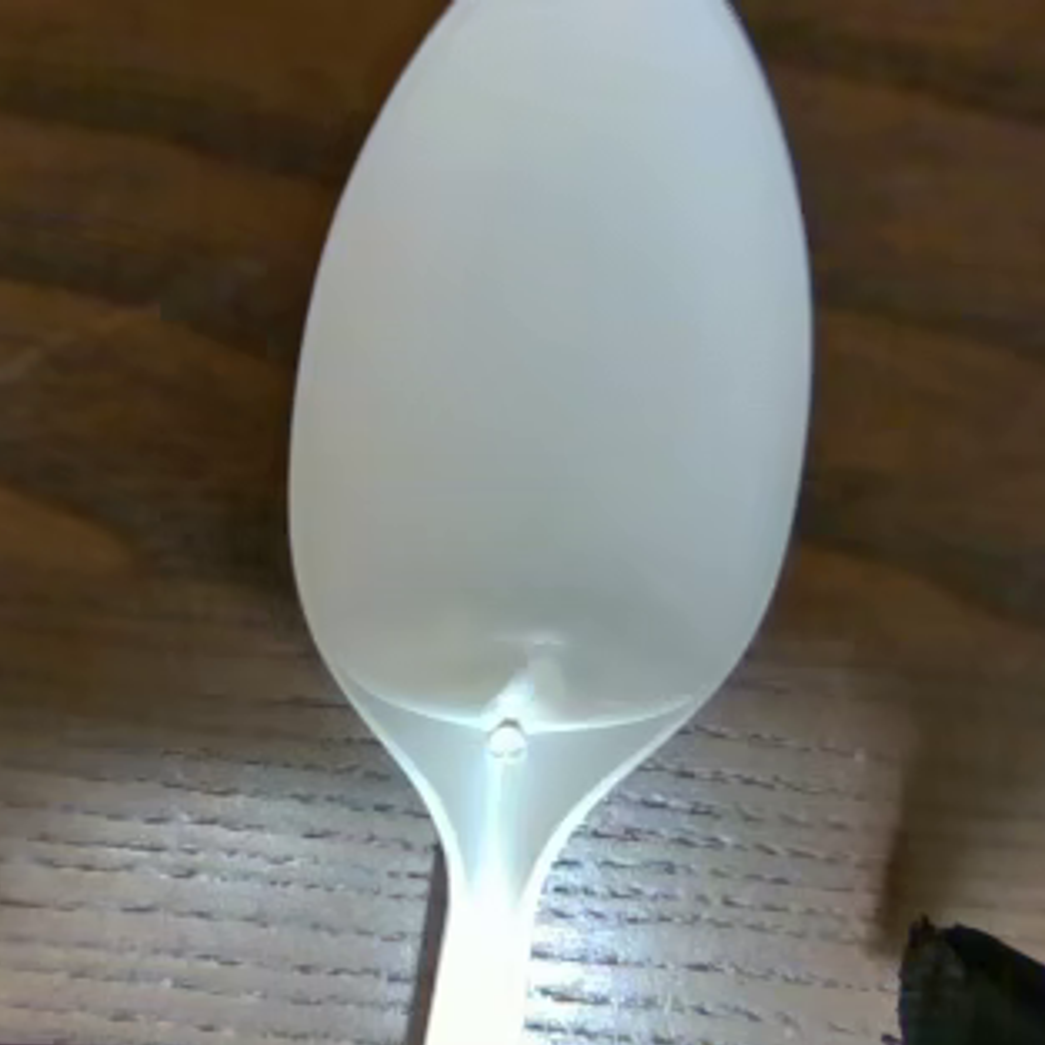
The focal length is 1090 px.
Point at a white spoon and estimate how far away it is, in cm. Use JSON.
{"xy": [549, 422], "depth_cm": 8.1}
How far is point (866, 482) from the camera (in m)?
0.085
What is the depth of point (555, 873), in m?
0.099
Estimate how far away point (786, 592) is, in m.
0.088
